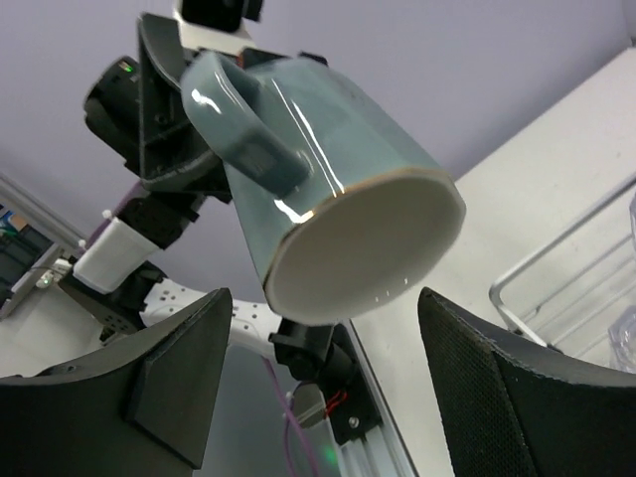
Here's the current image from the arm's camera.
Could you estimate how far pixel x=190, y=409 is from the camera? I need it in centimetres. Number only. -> 10.6
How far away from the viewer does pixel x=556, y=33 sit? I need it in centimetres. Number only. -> 71.7
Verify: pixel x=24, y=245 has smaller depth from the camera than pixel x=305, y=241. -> Nope.
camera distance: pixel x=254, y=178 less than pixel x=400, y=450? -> Yep.
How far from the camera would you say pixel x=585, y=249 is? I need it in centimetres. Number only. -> 49.5
